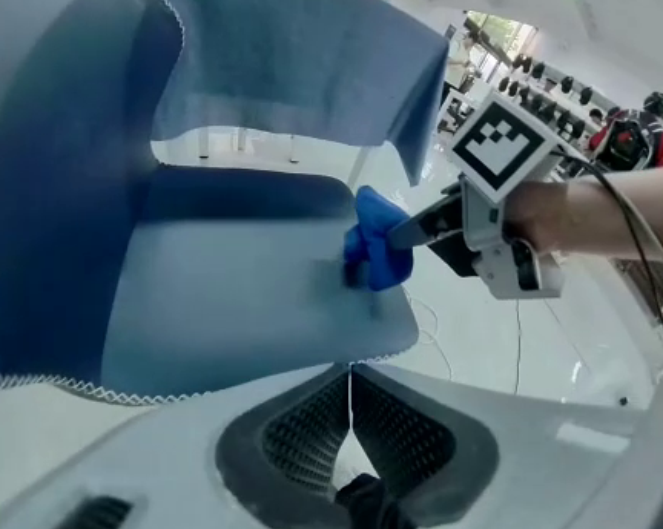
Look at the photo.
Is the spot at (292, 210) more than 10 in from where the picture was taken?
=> yes
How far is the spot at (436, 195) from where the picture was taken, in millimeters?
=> The camera is 1618 mm from the spot at (436, 195).
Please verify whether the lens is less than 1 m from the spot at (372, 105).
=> yes
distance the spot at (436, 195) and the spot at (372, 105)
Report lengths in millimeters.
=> ~1384 mm
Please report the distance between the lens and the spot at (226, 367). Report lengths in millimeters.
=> Looks like 210 mm.
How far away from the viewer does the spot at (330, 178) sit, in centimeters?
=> Roughly 48.5 cm.
